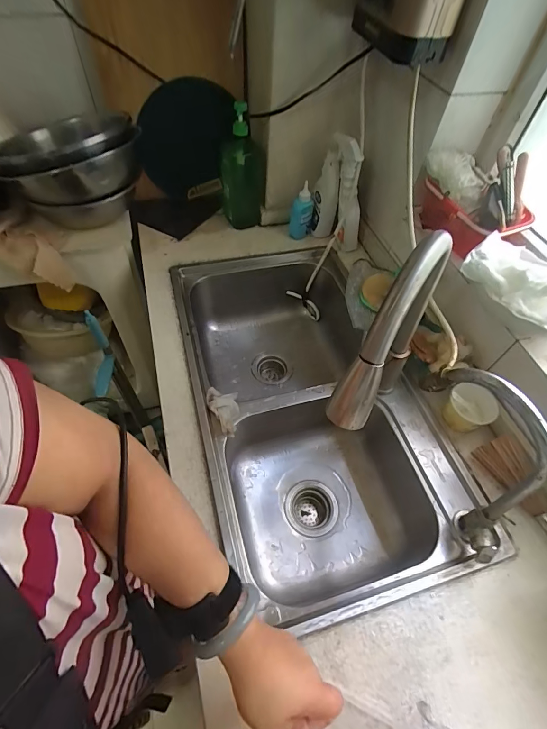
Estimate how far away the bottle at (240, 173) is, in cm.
92.9
